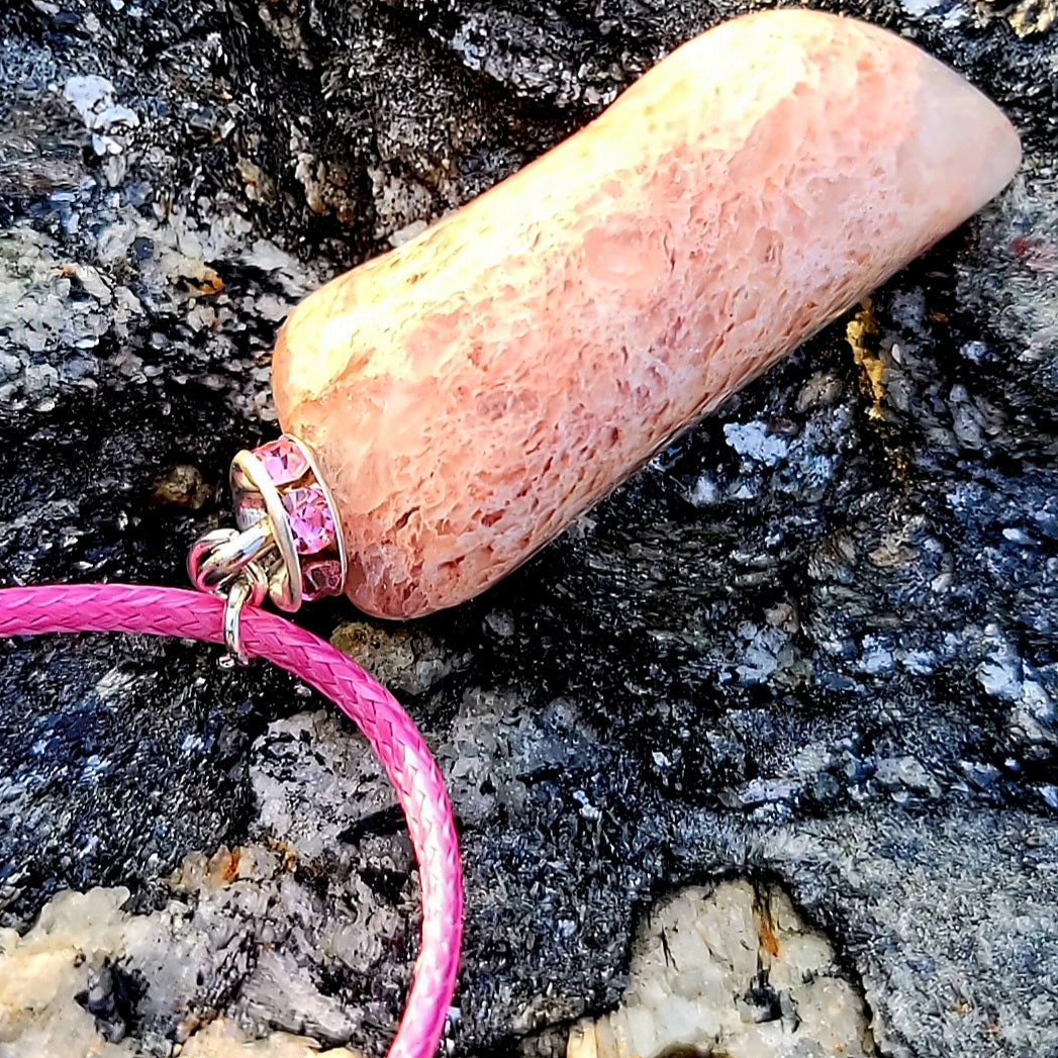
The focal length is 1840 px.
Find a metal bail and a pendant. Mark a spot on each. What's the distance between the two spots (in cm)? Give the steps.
Metal bail: at (274, 532), depth ≈ 7.9 cm
Pendant: at (593, 311), depth ≈ 7.8 cm
Difference in the image plane ≈ 1.6 cm
Depth difference = 7.9 - 7.8 = 0.1 cm
Straight-line distance = sqrt(difference in the image plane^2 + depth difference^2) = sqrt(1.6^2 + 0.1^2) = 1.6 cm
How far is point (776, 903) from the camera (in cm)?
8.3
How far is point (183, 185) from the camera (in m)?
0.09
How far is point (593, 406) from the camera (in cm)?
7.8
